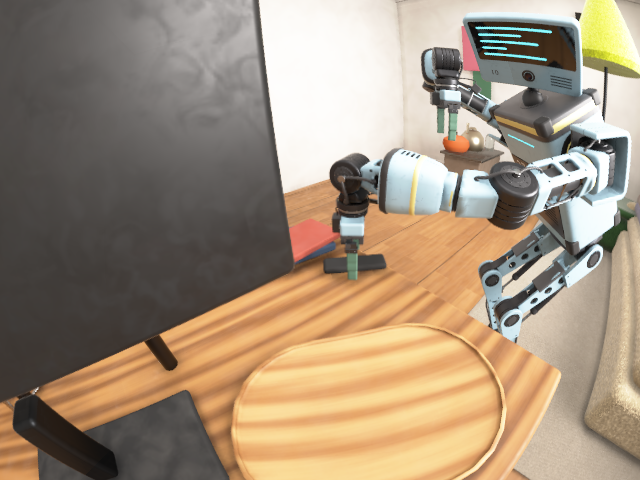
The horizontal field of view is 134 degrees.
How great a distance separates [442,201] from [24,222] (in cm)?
52.8

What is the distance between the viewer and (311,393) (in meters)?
0.374

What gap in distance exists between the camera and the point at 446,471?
238 mm

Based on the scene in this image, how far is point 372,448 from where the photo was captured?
0.288m

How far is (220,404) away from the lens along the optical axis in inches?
14.41

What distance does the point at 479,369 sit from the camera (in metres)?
0.363

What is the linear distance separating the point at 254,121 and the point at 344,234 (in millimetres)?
368

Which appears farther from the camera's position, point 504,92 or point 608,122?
point 504,92

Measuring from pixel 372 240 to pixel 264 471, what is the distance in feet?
6.491

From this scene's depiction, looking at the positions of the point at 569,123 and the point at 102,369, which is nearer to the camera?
the point at 102,369

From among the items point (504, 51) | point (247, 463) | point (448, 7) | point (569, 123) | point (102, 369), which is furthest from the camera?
point (448, 7)

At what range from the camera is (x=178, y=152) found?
6.87 inches

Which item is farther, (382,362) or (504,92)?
(504,92)

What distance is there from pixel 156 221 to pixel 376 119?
396.7cm

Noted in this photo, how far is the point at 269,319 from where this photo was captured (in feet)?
1.736

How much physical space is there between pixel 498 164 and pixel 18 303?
64.9 cm

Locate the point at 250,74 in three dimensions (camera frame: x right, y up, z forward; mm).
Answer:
(-54, 128, 181)

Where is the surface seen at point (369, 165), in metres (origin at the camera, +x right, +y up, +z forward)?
(0.089, 0.135, 0.478)

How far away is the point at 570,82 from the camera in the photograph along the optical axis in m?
0.398

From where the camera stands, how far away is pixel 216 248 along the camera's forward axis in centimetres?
22.3

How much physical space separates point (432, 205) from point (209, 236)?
36.0 cm

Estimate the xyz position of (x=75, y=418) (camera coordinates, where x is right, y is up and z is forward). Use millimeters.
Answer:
(-466, -340, 292)

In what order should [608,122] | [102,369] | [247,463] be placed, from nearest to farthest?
[247,463] < [102,369] < [608,122]
